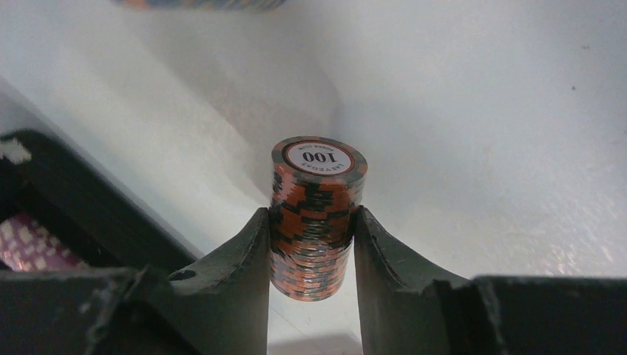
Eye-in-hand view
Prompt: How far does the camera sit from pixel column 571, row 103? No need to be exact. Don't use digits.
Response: Twelve centimetres.

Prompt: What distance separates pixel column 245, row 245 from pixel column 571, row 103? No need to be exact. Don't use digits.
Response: Thirteen centimetres.

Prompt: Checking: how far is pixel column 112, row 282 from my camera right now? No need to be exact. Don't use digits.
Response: Three centimetres.

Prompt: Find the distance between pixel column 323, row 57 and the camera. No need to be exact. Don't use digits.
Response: Fourteen centimetres.

